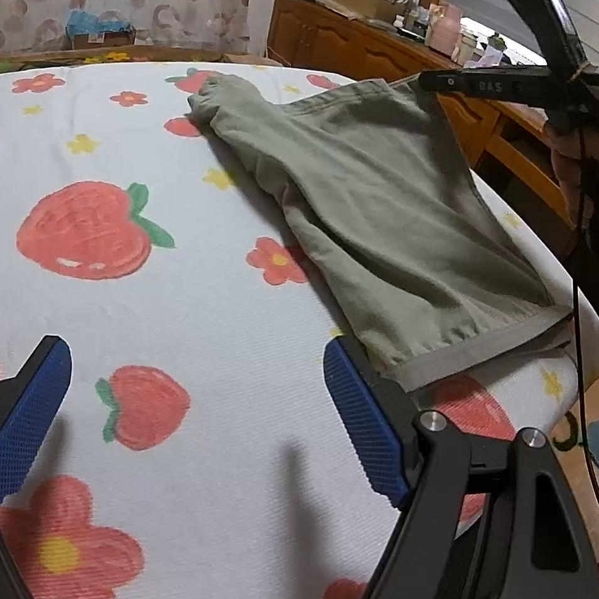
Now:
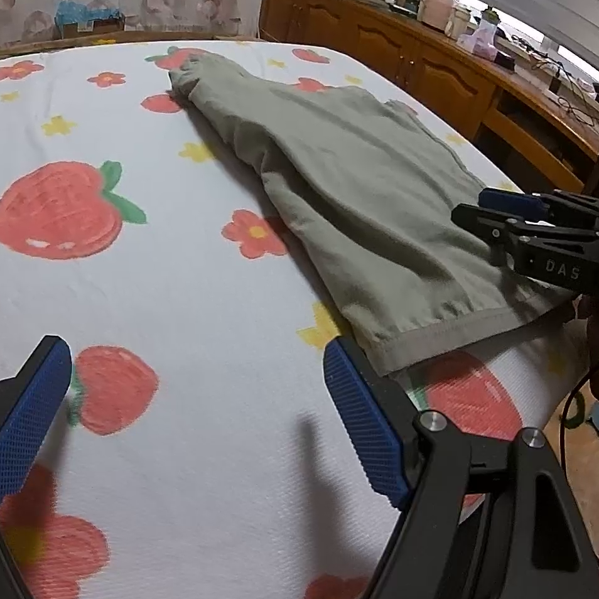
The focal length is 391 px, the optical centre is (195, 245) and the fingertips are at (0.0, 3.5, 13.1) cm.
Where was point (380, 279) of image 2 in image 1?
[395, 307]
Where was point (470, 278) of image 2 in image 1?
[476, 304]
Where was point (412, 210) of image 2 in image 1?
[422, 241]
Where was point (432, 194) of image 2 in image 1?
[440, 225]
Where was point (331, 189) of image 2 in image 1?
[348, 220]
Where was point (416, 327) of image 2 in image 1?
[428, 351]
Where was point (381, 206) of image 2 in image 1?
[394, 237]
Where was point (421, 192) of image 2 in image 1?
[431, 223]
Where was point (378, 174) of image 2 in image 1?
[391, 205]
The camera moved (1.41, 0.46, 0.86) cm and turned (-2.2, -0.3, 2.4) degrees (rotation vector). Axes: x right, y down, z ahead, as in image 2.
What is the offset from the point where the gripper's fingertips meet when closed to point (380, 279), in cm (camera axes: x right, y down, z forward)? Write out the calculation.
In image 1: (395, 307)
Lens distortion: too large to triangulate
Estimated depth ~ 15.3 cm
Right of the camera ~ 7.9 cm
Down from the camera ~ 1.4 cm
From the fingertips = (right, down, depth) - fingertips = (7.9, 1.4, 15.3) - (0.0, 3.5, 13.1) = (7.9, -2.1, 2.2) cm
Between the fingers? no
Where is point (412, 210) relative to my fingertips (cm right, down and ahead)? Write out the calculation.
In image 1: (422, 241)
Lens distortion: too large to triangulate
Estimated depth ~ 19.8 cm
Right of the camera ~ 12.4 cm
Down from the camera ~ -2.0 cm
From the fingertips = (right, down, depth) - fingertips = (12.4, -2.0, 19.8) - (0.0, 3.5, 13.1) = (12.4, -5.5, 6.7) cm
Between the fingers? no
